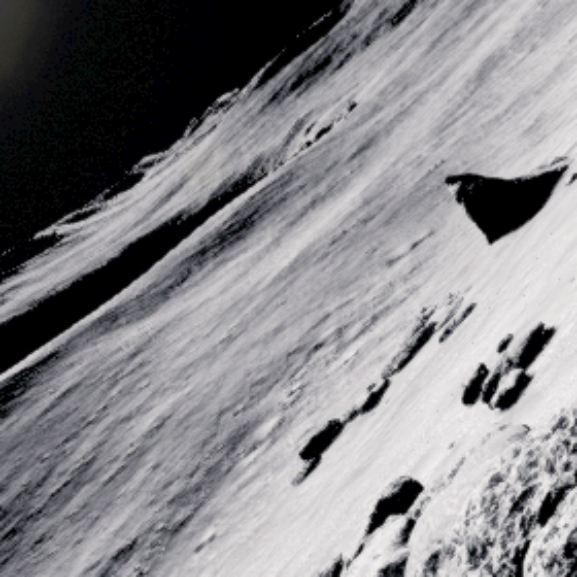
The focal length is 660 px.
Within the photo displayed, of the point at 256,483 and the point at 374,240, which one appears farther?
the point at 374,240

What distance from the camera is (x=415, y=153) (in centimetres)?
3965

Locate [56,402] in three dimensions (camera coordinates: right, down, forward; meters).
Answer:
(-16.56, 7.93, 48.73)

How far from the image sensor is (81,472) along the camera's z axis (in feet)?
111

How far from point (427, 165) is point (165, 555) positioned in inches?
880

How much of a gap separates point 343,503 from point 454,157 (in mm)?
23593

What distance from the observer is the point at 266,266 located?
4357 centimetres

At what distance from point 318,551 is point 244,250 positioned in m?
49.6

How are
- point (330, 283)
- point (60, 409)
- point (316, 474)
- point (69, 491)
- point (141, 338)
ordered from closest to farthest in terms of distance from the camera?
1. point (316, 474)
2. point (330, 283)
3. point (69, 491)
4. point (60, 409)
5. point (141, 338)

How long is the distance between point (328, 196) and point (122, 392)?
24.4 meters

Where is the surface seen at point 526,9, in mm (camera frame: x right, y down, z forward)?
(20026, -23586, 52885)

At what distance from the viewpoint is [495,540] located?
3.86 meters

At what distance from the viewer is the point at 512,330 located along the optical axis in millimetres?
9607

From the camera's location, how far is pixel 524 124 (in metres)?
28.0

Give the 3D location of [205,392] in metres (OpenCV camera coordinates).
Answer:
(-3.63, 4.41, 29.60)

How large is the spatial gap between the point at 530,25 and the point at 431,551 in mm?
49495

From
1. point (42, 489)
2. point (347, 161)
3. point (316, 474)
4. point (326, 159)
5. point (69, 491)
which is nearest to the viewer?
point (316, 474)

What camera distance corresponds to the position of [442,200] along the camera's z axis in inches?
1089

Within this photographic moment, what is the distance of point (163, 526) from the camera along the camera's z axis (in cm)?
2251

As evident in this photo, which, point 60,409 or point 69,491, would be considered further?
point 60,409

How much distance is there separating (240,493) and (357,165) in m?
42.6

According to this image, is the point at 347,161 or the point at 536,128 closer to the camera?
the point at 536,128

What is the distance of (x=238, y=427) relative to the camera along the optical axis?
24109 millimetres
